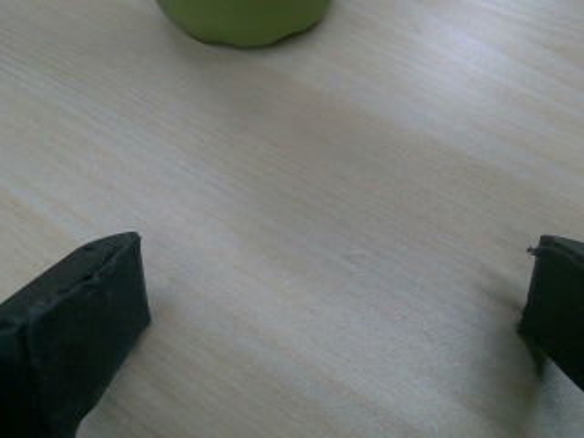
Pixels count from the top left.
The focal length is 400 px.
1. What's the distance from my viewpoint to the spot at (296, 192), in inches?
4.5
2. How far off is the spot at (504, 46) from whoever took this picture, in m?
0.143
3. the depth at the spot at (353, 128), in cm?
12.6
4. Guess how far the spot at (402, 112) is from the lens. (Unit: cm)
12.9
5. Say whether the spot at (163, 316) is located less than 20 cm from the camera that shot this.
Yes
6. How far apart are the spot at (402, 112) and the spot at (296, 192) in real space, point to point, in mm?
46
